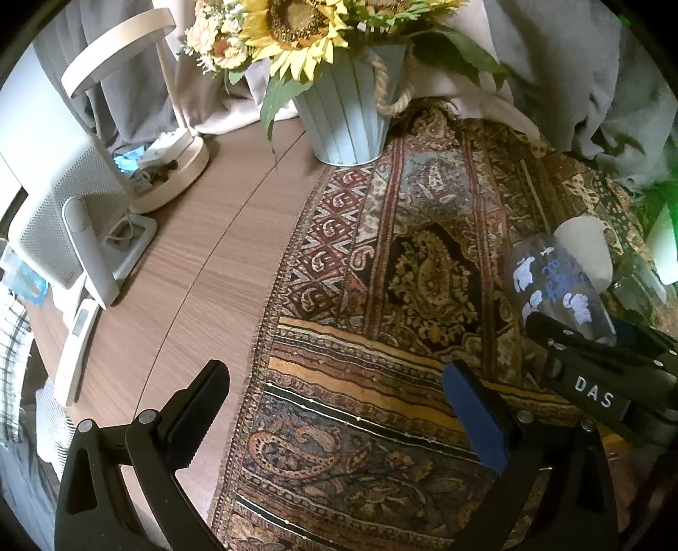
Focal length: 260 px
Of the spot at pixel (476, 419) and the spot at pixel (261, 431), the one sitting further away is the spot at pixel (261, 431).
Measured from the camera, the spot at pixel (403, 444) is 148 mm away.
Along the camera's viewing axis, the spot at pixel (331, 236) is 238 mm out.
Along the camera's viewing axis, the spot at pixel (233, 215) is 261 mm out.
